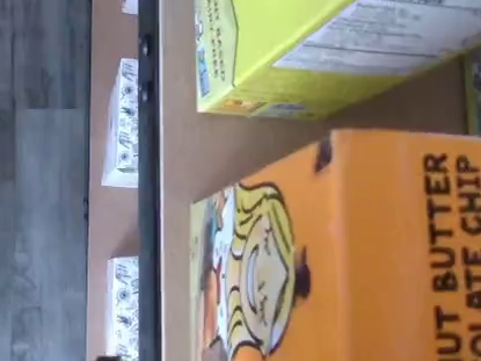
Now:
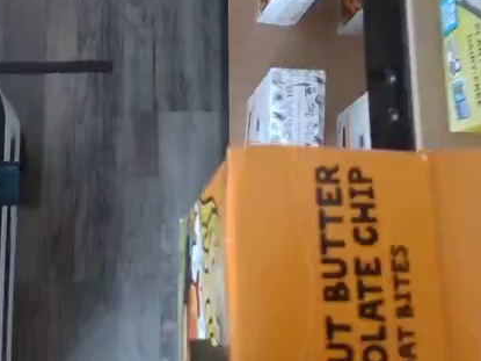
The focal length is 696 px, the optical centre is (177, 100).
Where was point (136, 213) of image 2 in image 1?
out of view
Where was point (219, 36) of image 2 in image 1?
[86, 28]
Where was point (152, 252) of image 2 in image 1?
[5, 264]
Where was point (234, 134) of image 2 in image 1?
[94, 132]
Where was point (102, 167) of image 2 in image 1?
out of view
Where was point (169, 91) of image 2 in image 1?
[29, 86]
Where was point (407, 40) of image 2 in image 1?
[158, 0]
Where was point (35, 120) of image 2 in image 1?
out of view
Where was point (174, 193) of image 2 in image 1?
[31, 198]
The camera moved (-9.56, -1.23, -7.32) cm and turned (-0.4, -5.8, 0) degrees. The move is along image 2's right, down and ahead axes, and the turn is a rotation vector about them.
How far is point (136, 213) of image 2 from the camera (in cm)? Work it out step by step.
Same point in image 1: out of view, so can't triangulate
Depth ≈ 103.0 cm
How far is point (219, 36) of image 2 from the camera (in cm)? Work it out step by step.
Same point in image 1: (86, 28)
Lens distortion: small
Without the rotation = (86, 28) rotated by (0.4, 5.8, 0) degrees = (157, 24)
Parallax in x = 157 - 219 = -62 px
Pixels from centre = 157 - 177 = -20 px
Depth = (focal length * move right - pixels from centre * move ahead) / parallax = (696 * (-9.56) - (-20) * (-7.32)) / (-62) = (-6653.76 - 146.4) / (-62) = -6800.16 / (-62) = 109.7 cm
